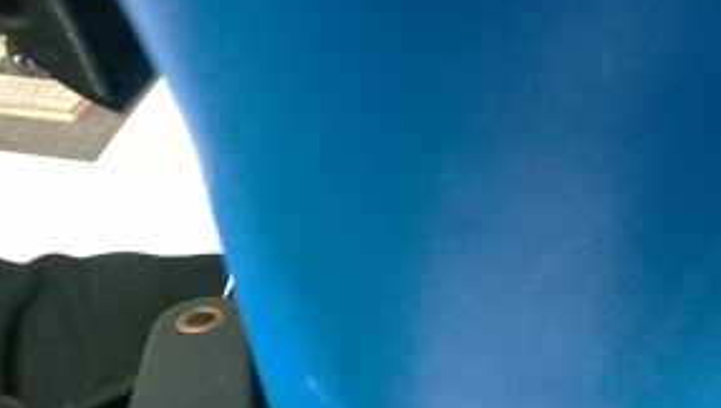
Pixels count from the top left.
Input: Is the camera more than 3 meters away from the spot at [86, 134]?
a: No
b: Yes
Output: a
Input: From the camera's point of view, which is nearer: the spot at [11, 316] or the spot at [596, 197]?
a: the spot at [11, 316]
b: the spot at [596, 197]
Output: b
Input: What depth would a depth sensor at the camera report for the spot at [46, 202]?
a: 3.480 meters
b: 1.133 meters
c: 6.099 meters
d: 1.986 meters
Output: b
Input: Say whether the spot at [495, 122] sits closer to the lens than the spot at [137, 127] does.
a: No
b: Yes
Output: b
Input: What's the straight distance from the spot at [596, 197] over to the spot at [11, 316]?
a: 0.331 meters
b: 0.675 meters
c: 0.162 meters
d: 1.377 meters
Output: a
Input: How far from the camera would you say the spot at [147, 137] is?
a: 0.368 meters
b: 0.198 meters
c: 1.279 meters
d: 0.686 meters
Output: c
